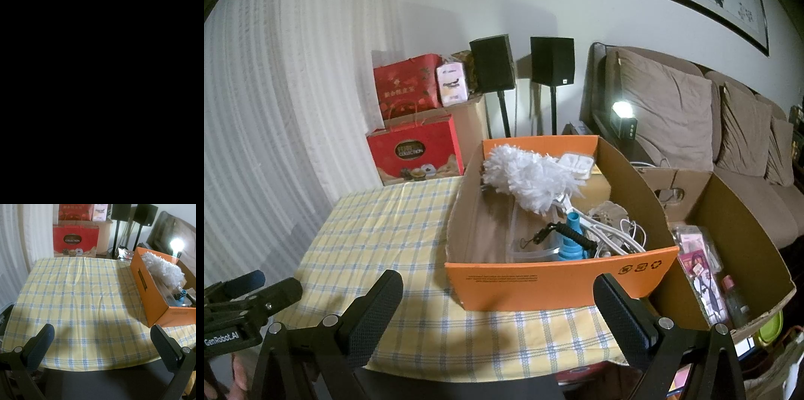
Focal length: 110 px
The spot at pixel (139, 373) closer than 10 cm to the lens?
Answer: no
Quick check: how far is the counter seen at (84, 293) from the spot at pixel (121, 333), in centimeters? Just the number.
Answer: 15.4
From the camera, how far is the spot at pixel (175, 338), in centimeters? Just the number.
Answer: 26.3
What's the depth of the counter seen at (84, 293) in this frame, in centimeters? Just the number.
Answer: 33.3
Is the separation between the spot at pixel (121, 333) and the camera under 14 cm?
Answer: no
